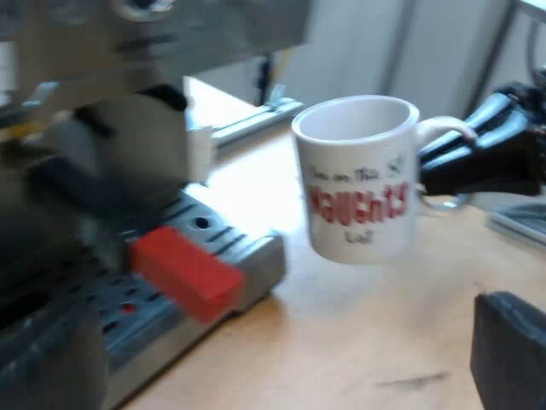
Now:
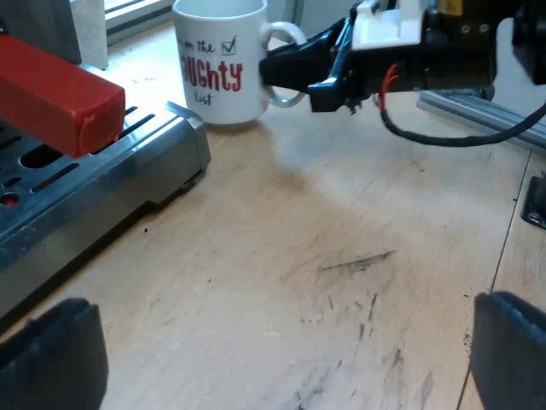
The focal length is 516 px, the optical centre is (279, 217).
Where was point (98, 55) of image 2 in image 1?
[203, 171]
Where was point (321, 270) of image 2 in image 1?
[378, 385]
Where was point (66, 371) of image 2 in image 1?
on the gripper
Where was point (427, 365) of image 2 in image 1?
out of view
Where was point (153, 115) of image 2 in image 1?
[245, 235]
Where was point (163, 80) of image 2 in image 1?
[252, 192]
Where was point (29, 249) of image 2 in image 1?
[139, 352]
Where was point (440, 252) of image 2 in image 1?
hidden
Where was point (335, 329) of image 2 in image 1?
out of view
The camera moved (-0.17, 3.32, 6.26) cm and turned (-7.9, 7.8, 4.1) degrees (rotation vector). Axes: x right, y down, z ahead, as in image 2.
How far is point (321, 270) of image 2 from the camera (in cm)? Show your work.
Match in image 1: (378, 385)
Lens distortion: small
With the camera's turn undone = (378, 385) rotated by (7.9, -7.8, -4.1) degrees = (313, 302)
Shift in y = 302 - 270 = 32 px
Pixels from centre = 302 - 217 = 85 px
Depth = (focal length · move down - pixels from centre · move ahead) / shift = (516 · 3.32 - 85 · 6.26) / 32 = (1713.12 - 532.1) / 32 = 1181.02 / 32 = 36.9 cm
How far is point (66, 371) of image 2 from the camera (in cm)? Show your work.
Match in image 1: it moves with the camera, so can't triangulate
Estimated depth ≈ 10.1 cm
